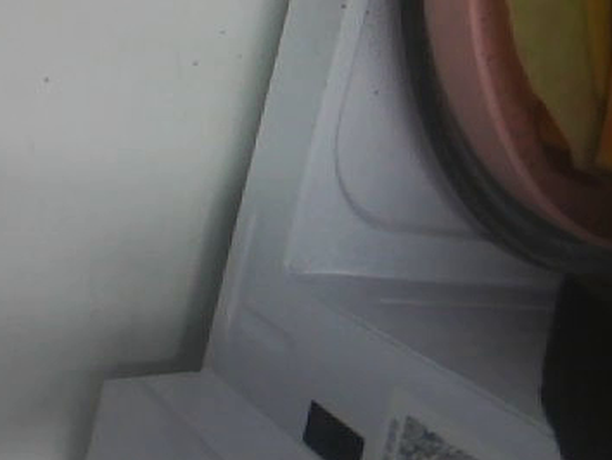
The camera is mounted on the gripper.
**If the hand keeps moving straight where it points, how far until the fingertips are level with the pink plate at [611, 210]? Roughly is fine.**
Estimated 0.15 m.

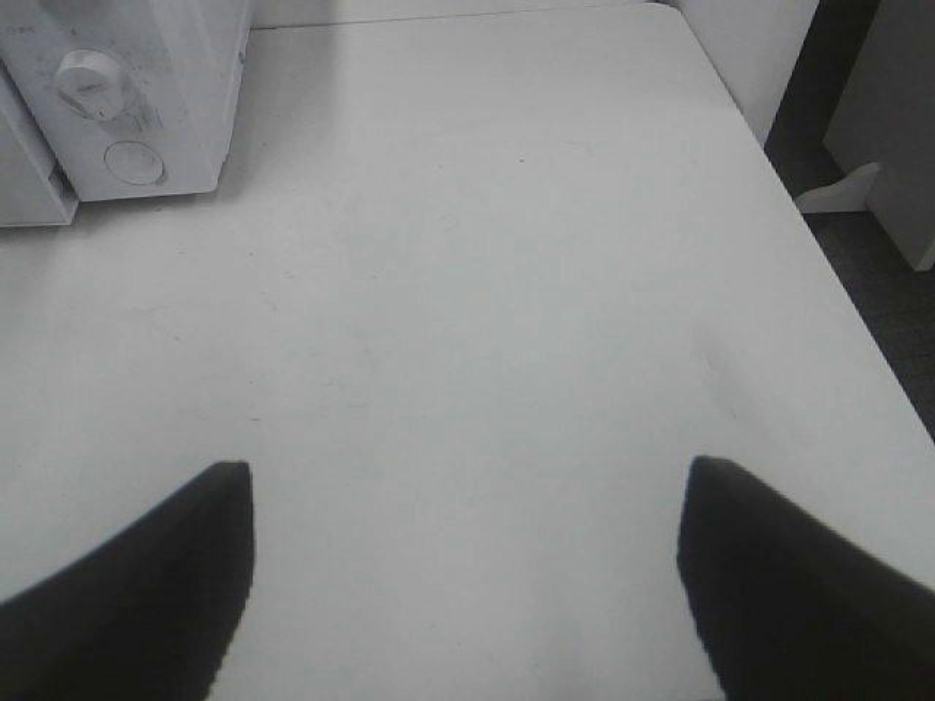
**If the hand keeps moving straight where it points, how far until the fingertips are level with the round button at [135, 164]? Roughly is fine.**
Estimated 0.39 m.

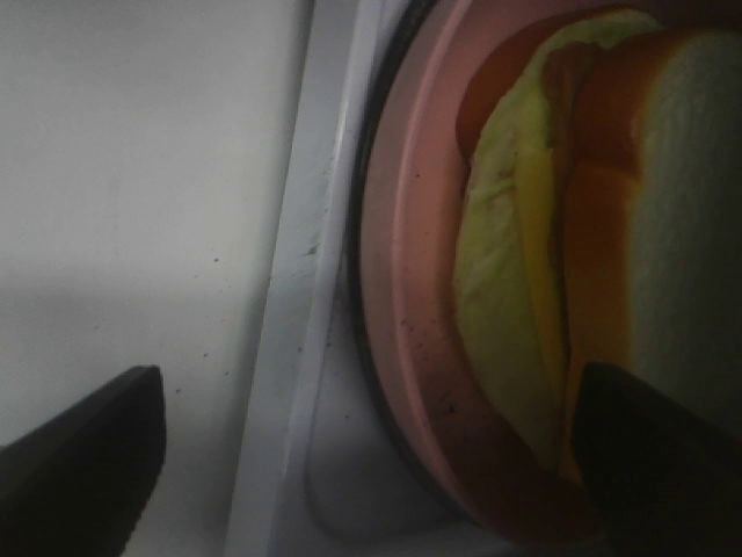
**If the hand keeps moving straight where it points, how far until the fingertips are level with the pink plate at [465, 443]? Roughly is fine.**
Estimated 0.06 m.

